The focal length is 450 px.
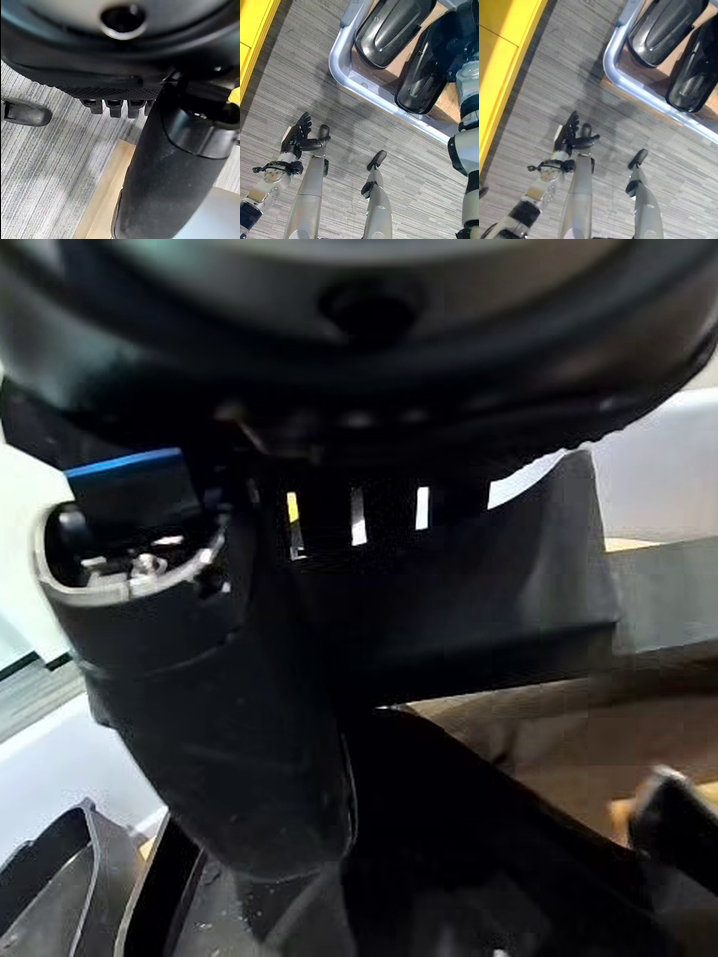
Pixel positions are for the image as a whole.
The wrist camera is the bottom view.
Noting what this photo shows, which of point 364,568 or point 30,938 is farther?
point 30,938

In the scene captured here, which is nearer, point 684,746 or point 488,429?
point 488,429

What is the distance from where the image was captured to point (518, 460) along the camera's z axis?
0.07m

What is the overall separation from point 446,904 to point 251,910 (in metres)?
0.06

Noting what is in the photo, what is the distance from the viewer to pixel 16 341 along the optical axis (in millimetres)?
49

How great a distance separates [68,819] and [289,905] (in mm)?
151

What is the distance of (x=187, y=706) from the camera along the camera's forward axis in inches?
2.40

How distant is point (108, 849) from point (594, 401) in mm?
236

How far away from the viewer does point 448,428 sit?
0.05 metres

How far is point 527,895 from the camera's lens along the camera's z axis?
3.92 inches

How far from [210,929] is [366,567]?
11.2 centimetres

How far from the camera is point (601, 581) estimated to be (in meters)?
0.09

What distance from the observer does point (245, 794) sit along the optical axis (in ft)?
0.23

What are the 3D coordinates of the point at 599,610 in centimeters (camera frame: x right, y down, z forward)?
(4.7, 0.3, 9.0)

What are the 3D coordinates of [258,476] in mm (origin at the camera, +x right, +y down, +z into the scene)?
(-14, -16, 60)

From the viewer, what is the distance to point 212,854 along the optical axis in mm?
79

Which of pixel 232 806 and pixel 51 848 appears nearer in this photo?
pixel 232 806
